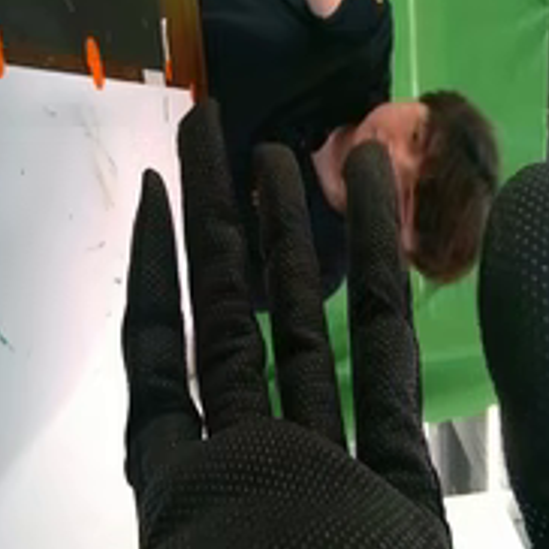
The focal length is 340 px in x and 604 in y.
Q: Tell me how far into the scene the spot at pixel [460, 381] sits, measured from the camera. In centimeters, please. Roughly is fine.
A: around 146 centimeters
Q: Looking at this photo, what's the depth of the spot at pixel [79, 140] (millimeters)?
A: around 223 millimeters
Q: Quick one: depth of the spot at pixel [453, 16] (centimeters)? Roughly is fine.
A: around 137 centimeters
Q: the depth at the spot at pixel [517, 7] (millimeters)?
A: around 1355 millimeters
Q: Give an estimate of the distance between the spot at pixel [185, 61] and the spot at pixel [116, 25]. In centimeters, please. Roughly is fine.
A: around 15 centimeters
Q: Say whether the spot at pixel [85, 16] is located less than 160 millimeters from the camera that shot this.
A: no
